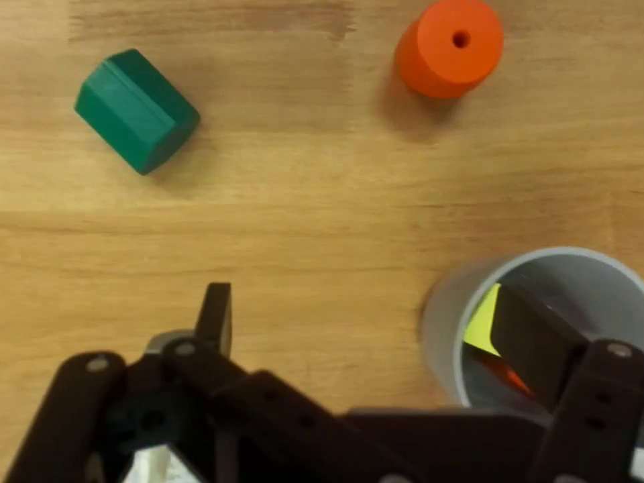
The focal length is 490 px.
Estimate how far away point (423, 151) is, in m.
0.243
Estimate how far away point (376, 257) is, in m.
0.244
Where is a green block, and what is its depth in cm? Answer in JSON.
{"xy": [134, 111], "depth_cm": 19.8}
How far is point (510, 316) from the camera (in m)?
0.149
